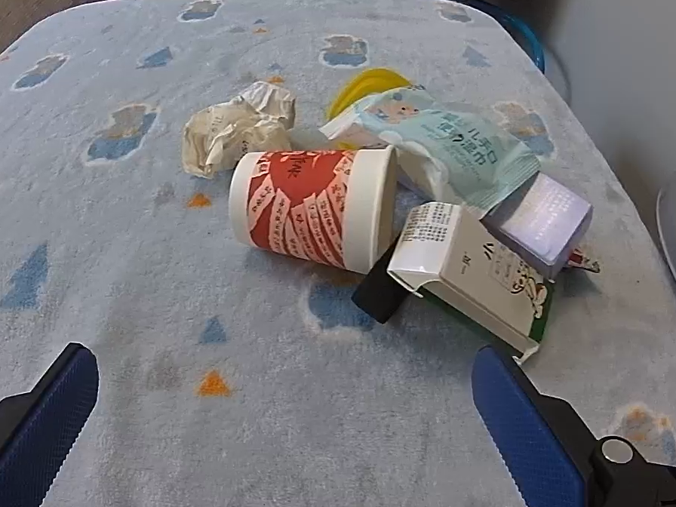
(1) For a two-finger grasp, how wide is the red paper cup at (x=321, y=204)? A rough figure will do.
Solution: 6 cm
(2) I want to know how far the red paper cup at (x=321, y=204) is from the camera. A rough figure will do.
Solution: 22 cm
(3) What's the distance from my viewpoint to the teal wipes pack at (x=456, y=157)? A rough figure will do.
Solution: 22 cm
